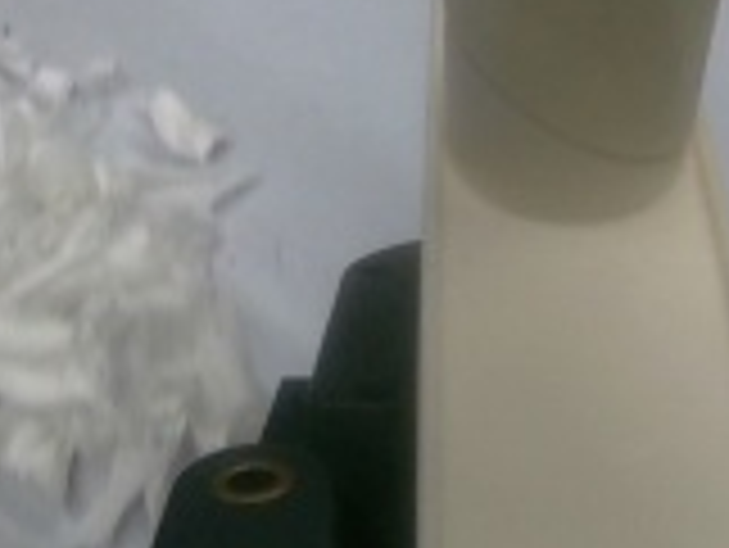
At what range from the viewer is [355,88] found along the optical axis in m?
0.297

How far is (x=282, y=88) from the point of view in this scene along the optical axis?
0.293 meters

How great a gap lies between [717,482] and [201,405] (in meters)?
0.156

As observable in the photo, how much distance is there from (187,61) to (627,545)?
0.252m

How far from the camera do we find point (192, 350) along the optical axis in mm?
225

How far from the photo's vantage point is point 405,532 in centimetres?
7.8

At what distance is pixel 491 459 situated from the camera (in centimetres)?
7.7

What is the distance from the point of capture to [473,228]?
0.092 meters

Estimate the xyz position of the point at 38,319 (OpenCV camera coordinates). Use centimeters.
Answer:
(-7.2, 1.0, 22.8)

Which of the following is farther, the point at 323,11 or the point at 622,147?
the point at 323,11

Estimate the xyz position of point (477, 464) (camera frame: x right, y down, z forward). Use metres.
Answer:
(0.009, 0.015, 0.077)

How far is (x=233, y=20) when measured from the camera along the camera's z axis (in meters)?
0.315

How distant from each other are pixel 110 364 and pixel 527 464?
0.160 metres

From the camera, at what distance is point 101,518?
0.649 feet

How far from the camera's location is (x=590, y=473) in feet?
0.247

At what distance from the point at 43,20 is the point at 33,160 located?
0.066m

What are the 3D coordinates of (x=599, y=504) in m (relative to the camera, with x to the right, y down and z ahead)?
(0.018, 0.018, 0.073)

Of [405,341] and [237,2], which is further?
[237,2]

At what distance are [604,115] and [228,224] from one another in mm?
173
